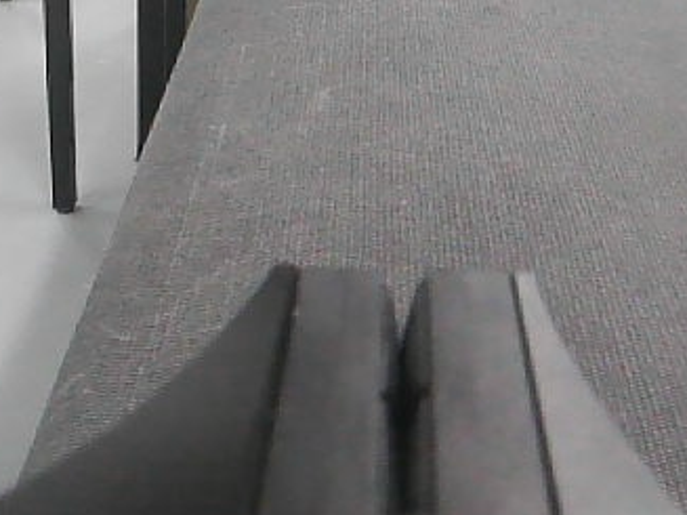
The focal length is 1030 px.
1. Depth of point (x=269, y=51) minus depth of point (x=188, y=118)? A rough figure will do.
About 7 cm.
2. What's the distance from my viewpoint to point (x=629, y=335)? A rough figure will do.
About 33 cm.
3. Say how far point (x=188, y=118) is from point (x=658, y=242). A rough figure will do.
About 18 cm.
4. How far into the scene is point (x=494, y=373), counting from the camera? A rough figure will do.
About 10 cm.
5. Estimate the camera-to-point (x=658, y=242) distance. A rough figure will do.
About 35 cm.
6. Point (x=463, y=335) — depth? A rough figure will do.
About 10 cm.
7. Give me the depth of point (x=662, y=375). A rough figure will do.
About 31 cm.
